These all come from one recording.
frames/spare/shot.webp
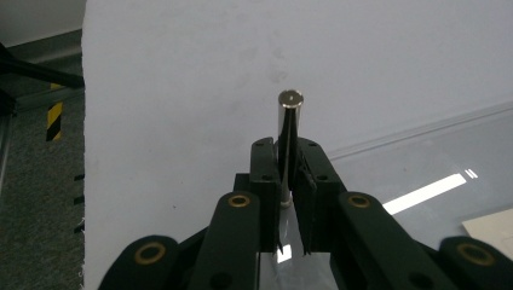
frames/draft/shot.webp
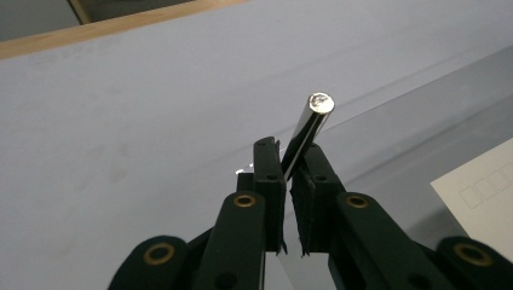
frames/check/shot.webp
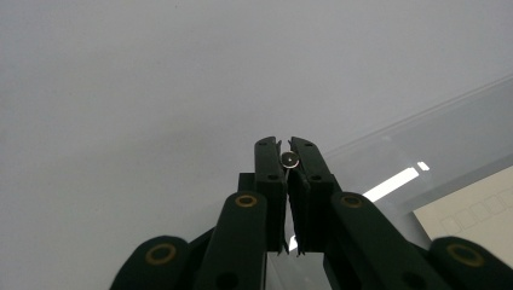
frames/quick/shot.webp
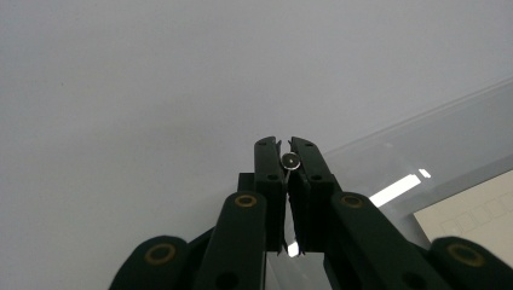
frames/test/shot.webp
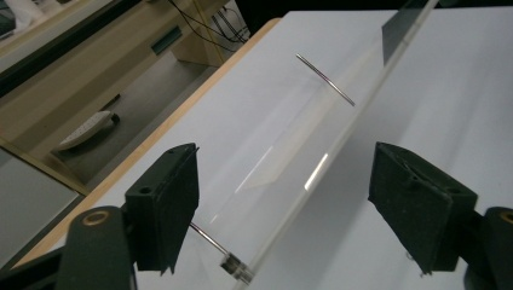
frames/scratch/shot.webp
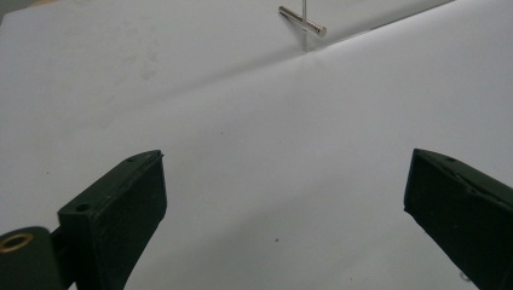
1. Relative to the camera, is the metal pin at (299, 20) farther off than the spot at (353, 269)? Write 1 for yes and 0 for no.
1
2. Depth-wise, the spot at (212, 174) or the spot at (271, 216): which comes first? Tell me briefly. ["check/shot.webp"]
Going with the spot at (271, 216).
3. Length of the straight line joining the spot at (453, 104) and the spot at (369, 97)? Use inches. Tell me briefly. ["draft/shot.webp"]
approx 3 inches
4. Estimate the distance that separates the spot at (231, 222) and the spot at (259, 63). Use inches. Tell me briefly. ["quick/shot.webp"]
Looks like 5 inches.
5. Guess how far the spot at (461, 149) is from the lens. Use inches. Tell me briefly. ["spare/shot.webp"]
Approximately 5 inches.
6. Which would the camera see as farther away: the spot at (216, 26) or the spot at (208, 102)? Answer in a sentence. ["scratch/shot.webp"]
The spot at (216, 26) is further away.
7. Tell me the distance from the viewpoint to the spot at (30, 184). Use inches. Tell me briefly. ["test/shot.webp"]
About 46 inches.
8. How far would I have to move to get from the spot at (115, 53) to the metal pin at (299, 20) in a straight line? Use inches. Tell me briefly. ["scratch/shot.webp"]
About 7 inches apart.
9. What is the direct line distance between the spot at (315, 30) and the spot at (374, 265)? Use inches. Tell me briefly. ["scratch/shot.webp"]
Roughly 7 inches in a straight line.
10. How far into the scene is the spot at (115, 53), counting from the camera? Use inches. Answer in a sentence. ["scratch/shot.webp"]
It's about 9 inches away.
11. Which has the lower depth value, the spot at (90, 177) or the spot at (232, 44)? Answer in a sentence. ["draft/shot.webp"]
The spot at (90, 177) is the nearer one.
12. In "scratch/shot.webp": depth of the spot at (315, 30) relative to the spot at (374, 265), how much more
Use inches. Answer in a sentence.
I'd say 4 inches.
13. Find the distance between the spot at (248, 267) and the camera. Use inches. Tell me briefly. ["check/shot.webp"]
2 inches or so.
